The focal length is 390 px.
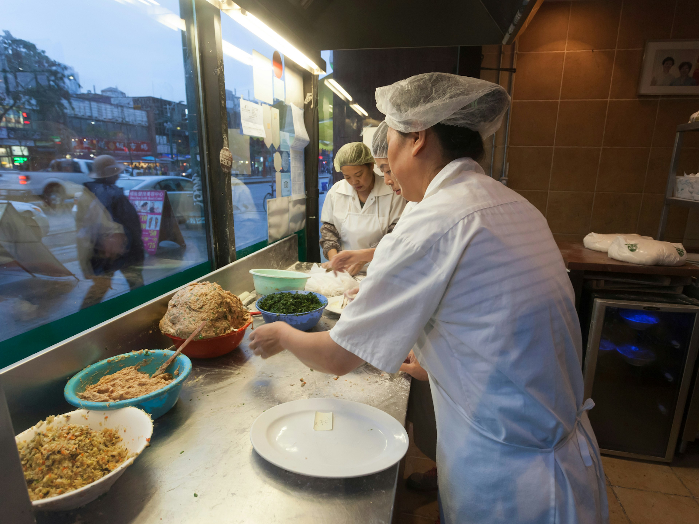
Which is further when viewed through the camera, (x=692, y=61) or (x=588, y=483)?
(x=692, y=61)

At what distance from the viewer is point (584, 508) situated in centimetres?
101

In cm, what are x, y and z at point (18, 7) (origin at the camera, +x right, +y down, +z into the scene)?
(-89, -68, 105)

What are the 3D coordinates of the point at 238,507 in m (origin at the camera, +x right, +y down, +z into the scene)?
(-0.23, 0.52, 0.83)

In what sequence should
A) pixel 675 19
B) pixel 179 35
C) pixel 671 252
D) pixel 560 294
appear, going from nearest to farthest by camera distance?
pixel 560 294
pixel 179 35
pixel 671 252
pixel 675 19

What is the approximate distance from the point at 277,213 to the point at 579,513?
230cm

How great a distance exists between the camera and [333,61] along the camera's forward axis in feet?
11.9

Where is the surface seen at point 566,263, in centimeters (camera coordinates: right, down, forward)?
(138, 1, 250)

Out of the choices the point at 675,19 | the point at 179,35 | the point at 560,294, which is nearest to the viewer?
the point at 560,294

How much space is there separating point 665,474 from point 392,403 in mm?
2383

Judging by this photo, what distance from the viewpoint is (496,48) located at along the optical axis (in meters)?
3.49

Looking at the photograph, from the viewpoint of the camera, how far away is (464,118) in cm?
113

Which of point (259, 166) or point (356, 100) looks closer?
point (259, 166)

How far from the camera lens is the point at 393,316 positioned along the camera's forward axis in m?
0.93

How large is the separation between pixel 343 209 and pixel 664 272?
2.09 meters

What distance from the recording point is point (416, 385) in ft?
6.44

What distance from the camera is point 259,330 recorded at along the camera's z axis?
45.3 inches

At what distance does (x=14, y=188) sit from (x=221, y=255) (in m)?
1.04

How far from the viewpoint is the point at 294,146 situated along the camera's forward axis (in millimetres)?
3004

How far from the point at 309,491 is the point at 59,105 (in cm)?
130

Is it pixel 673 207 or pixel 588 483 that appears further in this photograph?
pixel 673 207

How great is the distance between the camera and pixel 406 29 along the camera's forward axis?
1.77 meters

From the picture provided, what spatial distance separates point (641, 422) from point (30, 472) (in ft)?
10.3
